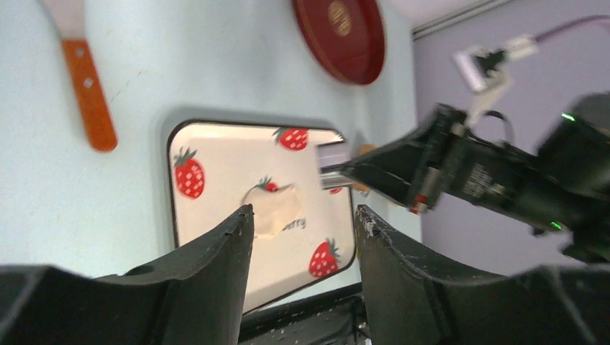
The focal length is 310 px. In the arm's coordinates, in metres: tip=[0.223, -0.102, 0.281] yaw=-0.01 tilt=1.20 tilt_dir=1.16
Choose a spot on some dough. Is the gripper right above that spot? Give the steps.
Dough: at (276, 205)
Where the gripper would land: (129, 218)
Gap right in the image ≈ 0.206 m
Gap up in the image ≈ 0.022 m
Image right, in the arm's axes = (cos(yaw), sin(yaw)) = (cos(-0.01), sin(-0.01)) = (1.000, -0.010)
Image up, in the arm's axes = (-sin(yaw), cos(yaw)) = (0.010, 1.000)
Move = gap right × image right + gap up × image up = 0.206 × (1.000, -0.010) + 0.022 × (0.010, 1.000) = (0.206, 0.020) m
Target = tip + move = (0.223, -0.102) + (0.206, 0.020) = (0.429, -0.082) m
Distance to move = √(0.206² + 0.020²) = 0.207 m
Lined up (within 0.02 m)? 0.207 ≥ 0.02, so no
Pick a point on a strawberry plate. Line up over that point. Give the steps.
Strawberry plate: at (229, 158)
Where the gripper would land: (129, 218)
Gap right in the image ≈ 0.121 m
Gap up in the image ≈ 0.084 m
Image right, in the arm's axes = (cos(yaw), sin(yaw)) = (cos(-0.01), sin(-0.01)) = (1.000, -0.010)
Image up, in the arm's axes = (-sin(yaw), cos(yaw)) = (0.010, 1.000)
Move = gap right × image right + gap up × image up = 0.121 × (1.000, -0.010) + 0.084 × (0.010, 1.000) = (0.122, 0.083) m
Target = tip + move = (0.223, -0.102) + (0.122, 0.083) = (0.345, -0.019) m
Distance to move = √(0.122² + 0.083²) = 0.148 m
Lined up to begin with (within 0.02 m)? 0.148 ≥ 0.02, so no
